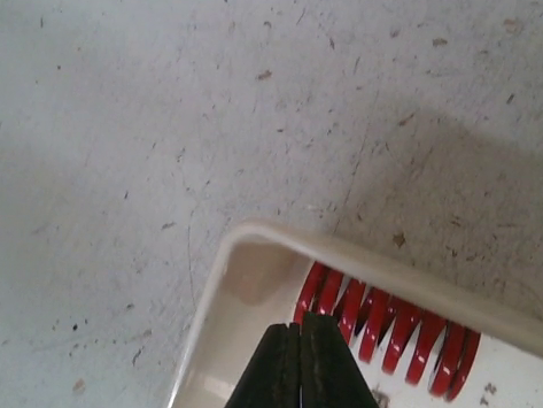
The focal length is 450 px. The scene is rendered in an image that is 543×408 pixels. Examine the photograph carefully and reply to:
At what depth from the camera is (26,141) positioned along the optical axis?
0.200 metres

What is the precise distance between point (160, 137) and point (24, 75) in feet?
0.246

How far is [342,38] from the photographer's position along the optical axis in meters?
0.159

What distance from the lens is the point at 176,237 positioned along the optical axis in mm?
179

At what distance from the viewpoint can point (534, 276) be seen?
5.62 inches

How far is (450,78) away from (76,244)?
6.41 inches

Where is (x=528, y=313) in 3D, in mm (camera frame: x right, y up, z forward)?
(84, -36, 144)

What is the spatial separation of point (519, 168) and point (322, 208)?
0.222 feet

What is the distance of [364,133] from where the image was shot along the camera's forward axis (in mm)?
157

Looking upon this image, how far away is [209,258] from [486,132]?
11.0 cm

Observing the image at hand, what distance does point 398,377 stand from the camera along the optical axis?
0.150 metres

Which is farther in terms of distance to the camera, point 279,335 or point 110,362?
point 110,362

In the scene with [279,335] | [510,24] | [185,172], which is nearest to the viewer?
[279,335]

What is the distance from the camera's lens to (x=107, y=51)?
0.187m

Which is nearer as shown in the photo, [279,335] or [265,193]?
[279,335]

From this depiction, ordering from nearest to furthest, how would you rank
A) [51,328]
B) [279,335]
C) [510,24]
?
[279,335]
[510,24]
[51,328]

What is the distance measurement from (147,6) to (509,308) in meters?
0.178

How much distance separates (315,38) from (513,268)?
106 mm

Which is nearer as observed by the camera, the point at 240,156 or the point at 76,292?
the point at 240,156

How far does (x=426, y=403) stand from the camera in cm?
15.3

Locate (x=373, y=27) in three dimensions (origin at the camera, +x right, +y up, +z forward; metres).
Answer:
(0.037, 0.063, 0.156)

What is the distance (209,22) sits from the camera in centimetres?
17.4

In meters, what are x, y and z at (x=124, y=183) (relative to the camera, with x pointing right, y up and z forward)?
(-0.060, 0.009, 0.186)
